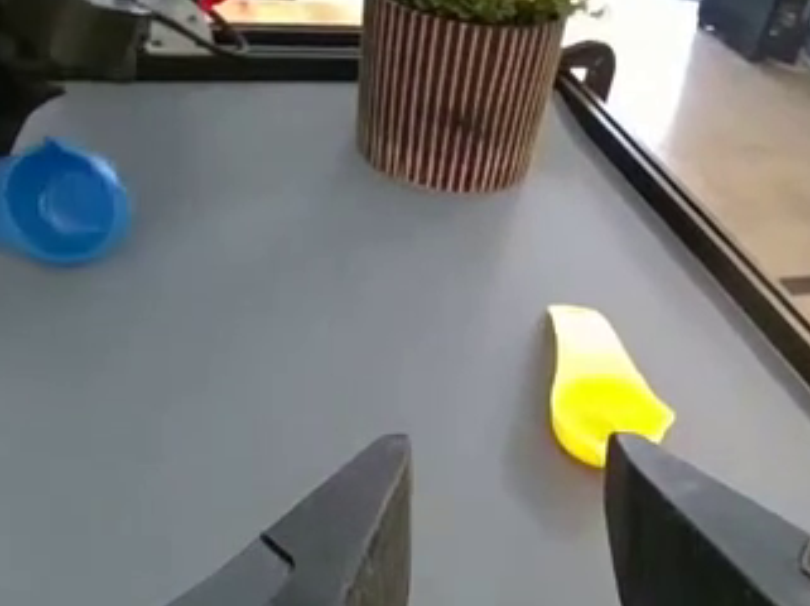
Straight-line range from the fingertips to the cup seen at 56,203: 15.8 inches.
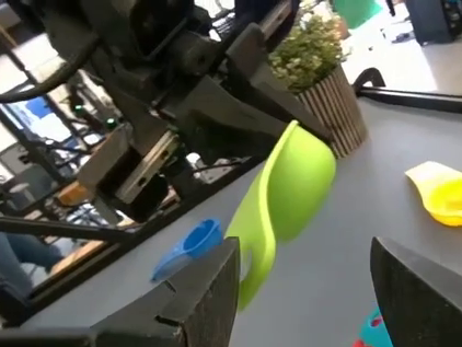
Straight-line range from the fingertips to the yellow cup: 10.6 inches.
